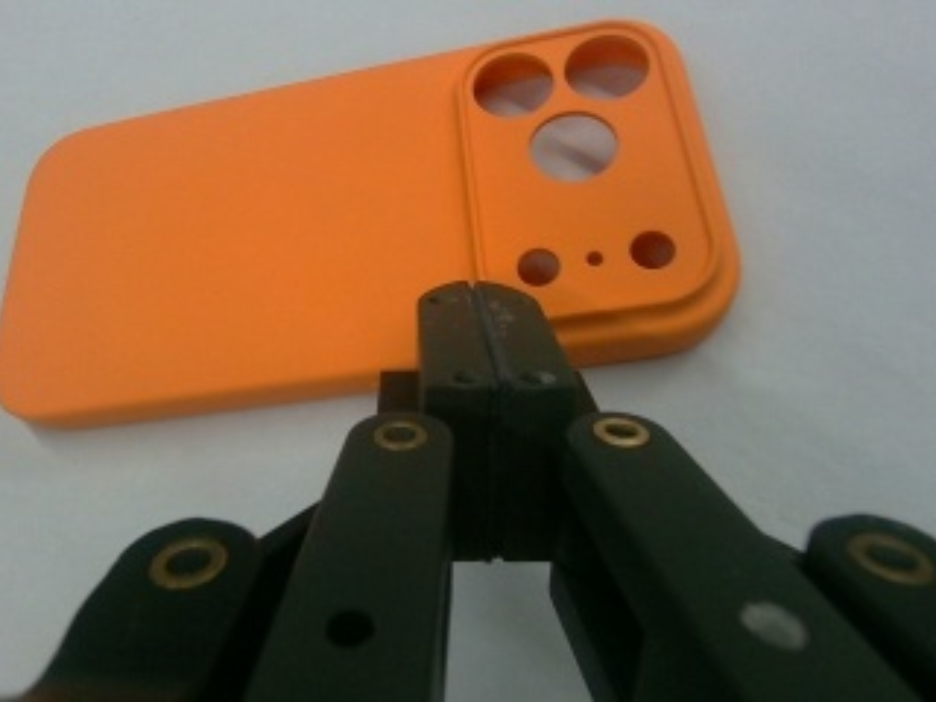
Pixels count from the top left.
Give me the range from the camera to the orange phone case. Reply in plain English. Its depth is about 12.5 cm.
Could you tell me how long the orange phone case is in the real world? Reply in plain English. That's around 15.0 cm.
